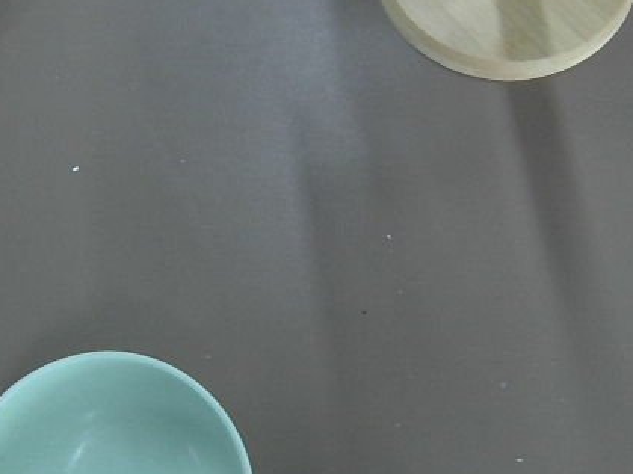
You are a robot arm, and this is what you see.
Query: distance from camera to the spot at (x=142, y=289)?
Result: I'd estimate 37.8 cm.
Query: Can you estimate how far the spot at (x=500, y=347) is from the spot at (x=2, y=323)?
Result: roughly 26.8 cm
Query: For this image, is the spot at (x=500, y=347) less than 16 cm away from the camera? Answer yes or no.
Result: no
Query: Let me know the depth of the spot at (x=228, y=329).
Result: Roughly 37.1 cm from the viewpoint.
